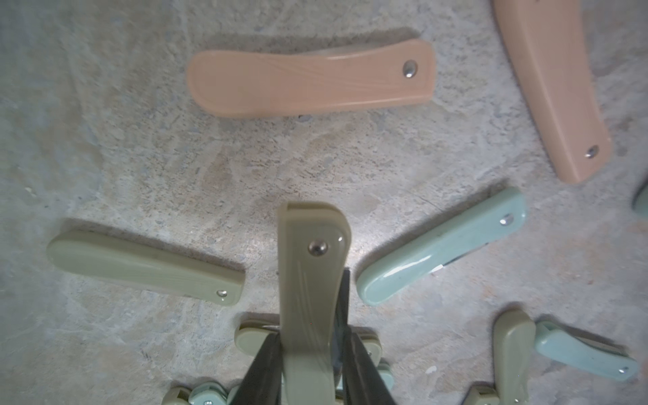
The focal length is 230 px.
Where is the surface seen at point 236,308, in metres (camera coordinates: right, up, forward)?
(-0.050, -0.057, 0.143)

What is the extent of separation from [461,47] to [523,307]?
0.160 meters

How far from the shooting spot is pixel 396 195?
119 mm

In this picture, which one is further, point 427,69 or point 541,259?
point 541,259

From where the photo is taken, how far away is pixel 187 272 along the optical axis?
0.121 metres

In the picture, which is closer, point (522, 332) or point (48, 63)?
point (48, 63)

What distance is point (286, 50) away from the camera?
0.093 metres

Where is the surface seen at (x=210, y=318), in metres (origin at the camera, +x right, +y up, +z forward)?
(-0.068, -0.064, 0.146)

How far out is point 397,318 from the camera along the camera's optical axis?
152 millimetres

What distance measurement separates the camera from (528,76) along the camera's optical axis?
0.095m

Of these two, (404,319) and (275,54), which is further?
(404,319)

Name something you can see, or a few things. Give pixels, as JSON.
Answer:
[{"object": "olive-green knife", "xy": [309, 266]}]

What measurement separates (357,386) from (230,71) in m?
0.107

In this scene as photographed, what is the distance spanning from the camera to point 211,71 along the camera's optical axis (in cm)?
8.7

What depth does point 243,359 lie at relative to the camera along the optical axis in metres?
0.161

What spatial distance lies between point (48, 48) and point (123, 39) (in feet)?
0.096

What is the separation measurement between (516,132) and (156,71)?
0.164 metres

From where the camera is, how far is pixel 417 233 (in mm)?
128
